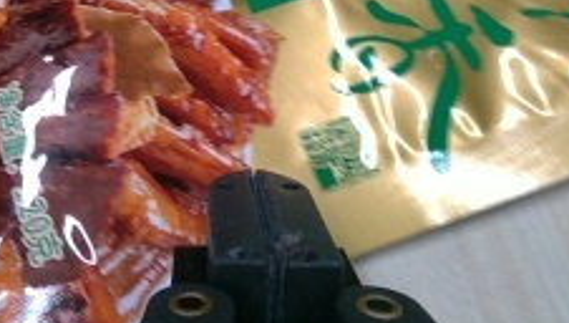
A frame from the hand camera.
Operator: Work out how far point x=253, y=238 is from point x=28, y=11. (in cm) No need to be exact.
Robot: ~9 cm
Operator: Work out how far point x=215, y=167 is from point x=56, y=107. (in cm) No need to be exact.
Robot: ~4 cm
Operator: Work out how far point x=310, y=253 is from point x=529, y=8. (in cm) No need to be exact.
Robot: ~9 cm
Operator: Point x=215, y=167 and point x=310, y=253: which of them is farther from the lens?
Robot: point x=215, y=167
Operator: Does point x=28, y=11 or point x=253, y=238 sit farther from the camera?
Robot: point x=28, y=11
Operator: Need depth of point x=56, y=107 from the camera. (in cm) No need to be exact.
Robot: ~12 cm
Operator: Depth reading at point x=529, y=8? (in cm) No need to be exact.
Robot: ~14 cm
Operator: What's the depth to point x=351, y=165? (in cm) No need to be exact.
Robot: ~12 cm
